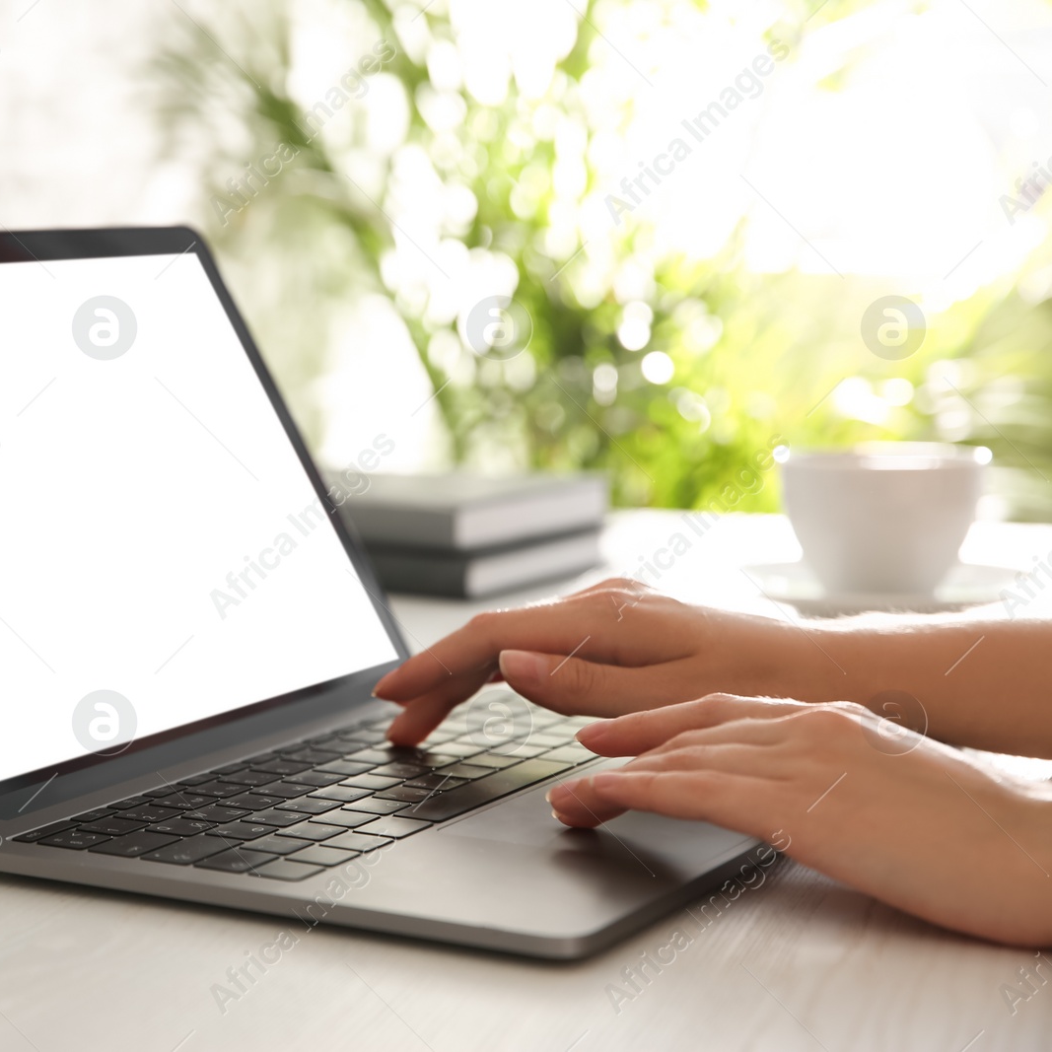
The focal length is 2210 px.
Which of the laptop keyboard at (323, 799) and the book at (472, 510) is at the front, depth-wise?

The laptop keyboard

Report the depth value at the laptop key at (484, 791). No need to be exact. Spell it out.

Seventy-three centimetres

